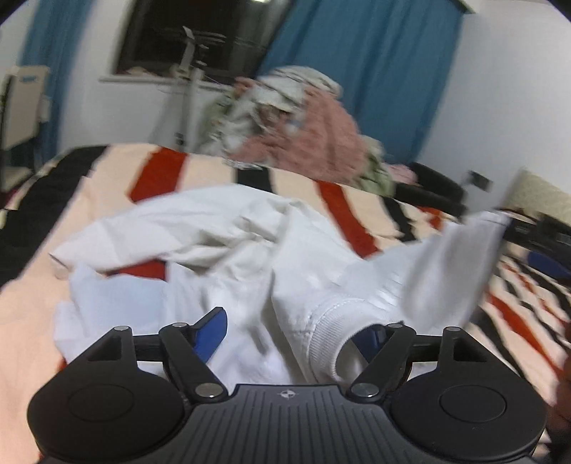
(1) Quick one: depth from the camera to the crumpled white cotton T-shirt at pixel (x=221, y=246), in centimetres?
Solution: 32 cm.
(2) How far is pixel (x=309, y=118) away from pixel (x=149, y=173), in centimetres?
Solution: 86 cm.
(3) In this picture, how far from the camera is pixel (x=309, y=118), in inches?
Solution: 43 in.
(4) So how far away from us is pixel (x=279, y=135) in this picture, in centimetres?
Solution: 117 cm.
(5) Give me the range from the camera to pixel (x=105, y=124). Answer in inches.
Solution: 49 in.
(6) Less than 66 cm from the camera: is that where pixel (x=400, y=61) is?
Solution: No.
